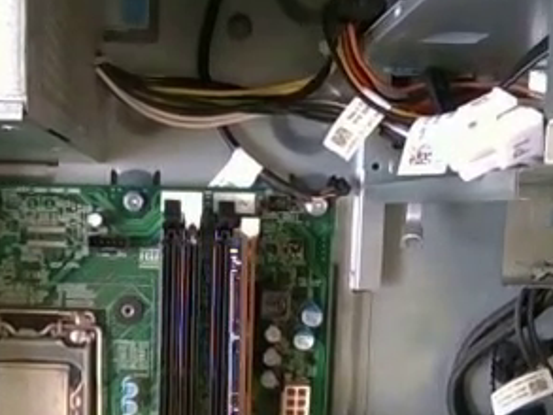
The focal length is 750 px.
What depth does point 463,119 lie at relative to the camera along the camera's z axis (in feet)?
0.630

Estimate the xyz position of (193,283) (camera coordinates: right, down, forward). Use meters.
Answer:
(-0.033, 0.030, 0.289)

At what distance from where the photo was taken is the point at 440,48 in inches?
10.37

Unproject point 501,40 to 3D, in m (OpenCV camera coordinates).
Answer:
(0.069, -0.051, 0.251)

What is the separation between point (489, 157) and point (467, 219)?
146mm

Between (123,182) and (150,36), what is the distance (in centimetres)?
5.8

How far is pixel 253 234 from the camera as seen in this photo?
27.5cm

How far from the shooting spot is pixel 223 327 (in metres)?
0.291

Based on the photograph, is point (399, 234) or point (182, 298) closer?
point (182, 298)

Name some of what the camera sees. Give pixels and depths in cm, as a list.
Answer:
- silver chip (34, 404): 28.2 cm

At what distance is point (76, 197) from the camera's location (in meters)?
0.290

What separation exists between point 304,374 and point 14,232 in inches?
5.09

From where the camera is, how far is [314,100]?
301 mm

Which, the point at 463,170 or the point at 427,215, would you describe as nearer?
the point at 463,170

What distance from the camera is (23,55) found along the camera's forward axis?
14.9cm

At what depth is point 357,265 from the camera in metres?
0.309

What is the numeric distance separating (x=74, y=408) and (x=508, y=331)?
0.179 m
